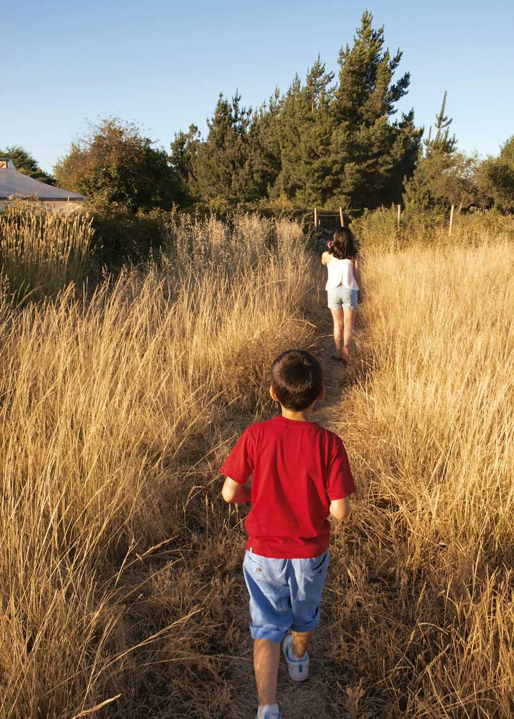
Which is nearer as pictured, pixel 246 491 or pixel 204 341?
pixel 246 491

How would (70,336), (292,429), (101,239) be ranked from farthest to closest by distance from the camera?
(101,239) → (70,336) → (292,429)

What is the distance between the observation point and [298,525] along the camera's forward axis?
1616 millimetres

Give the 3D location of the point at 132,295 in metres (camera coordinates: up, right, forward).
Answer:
(0.77, -1.49, 5.79)

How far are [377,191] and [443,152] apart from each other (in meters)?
6.10

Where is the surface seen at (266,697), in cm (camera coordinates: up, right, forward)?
(-110, 3, 157)

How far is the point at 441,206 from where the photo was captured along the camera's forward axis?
27.8m

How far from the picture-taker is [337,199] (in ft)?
100

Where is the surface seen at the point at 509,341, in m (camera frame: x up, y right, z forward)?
(0.17, 2.29, 4.39)

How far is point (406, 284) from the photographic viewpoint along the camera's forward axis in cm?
715

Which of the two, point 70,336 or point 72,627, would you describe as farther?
point 70,336

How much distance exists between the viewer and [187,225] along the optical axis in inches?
370

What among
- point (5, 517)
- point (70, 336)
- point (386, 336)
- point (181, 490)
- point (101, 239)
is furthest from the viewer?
point (101, 239)

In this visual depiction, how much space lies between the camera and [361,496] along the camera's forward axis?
278cm

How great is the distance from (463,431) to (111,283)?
4902 mm

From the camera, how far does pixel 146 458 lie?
8.59 feet

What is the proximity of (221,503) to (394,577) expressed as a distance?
3.44 ft

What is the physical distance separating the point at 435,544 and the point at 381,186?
33573 mm

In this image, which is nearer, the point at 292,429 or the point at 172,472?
the point at 292,429

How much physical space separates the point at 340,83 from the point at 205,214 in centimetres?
2747

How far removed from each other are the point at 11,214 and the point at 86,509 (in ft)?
17.4

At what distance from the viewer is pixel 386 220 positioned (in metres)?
15.4

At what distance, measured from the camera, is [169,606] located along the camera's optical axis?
2.03 m
